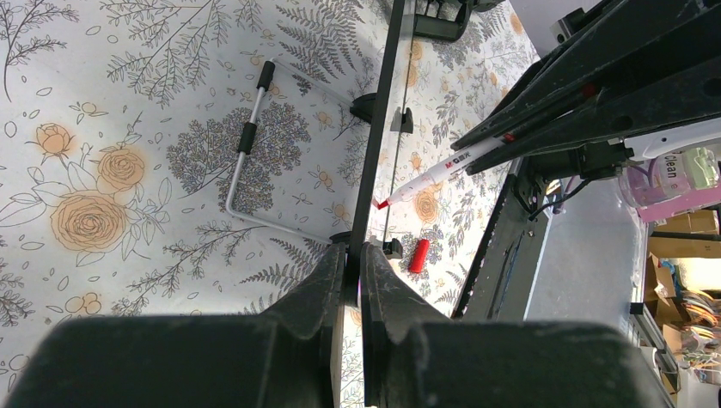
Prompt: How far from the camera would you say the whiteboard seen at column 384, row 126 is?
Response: 0.164 metres, roughly.

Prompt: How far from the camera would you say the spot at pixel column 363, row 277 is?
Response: 0.104 metres, roughly.

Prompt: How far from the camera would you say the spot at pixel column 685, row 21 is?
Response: 0.136 metres, roughly.

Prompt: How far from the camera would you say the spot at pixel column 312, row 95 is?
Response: 0.364 metres, roughly.

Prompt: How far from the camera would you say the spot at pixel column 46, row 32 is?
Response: 0.239 metres, roughly.

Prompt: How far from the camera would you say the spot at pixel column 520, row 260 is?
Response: 0.553 metres, roughly.

